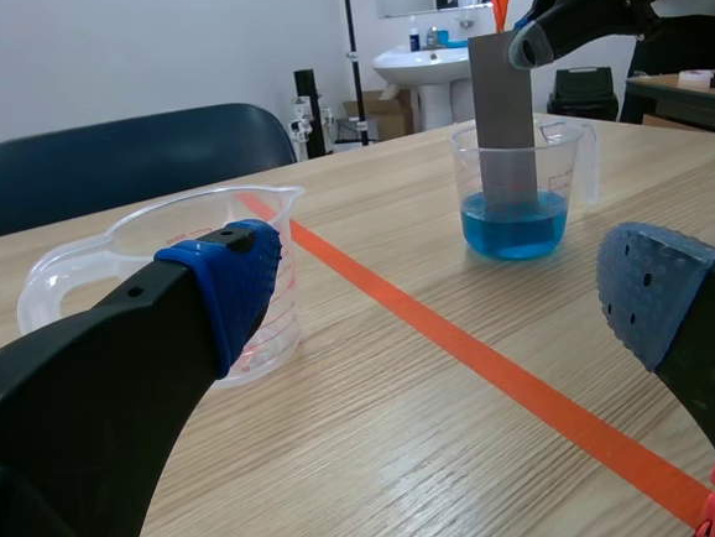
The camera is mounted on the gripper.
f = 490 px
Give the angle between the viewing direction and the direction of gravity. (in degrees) about 63°
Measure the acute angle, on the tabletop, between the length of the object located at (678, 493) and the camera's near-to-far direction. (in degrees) about 27°
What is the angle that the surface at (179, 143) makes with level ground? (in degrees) about 53°
